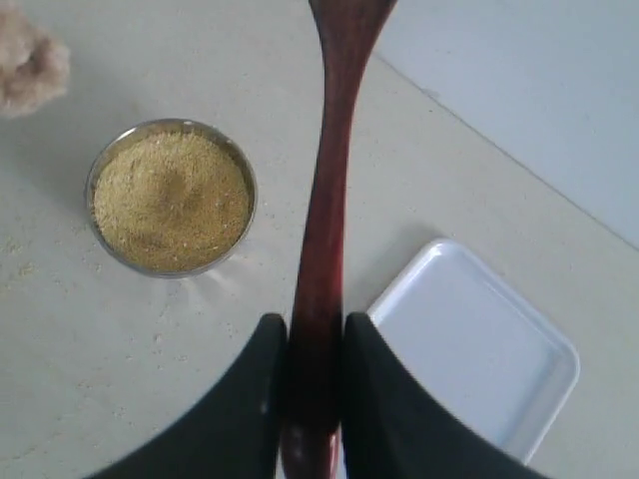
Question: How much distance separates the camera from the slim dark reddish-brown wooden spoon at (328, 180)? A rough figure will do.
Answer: roughly 114 millimeters

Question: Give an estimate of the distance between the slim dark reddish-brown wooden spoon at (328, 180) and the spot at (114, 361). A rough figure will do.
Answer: roughly 379 millimeters

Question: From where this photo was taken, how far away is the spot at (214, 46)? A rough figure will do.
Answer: roughly 535 millimeters

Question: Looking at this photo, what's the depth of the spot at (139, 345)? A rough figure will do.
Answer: roughly 430 millimeters

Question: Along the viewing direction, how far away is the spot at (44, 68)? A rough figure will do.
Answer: roughly 341 millimeters

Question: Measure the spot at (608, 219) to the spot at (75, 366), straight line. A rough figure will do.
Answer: roughly 558 millimeters

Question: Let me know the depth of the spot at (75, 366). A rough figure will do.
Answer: roughly 416 millimeters

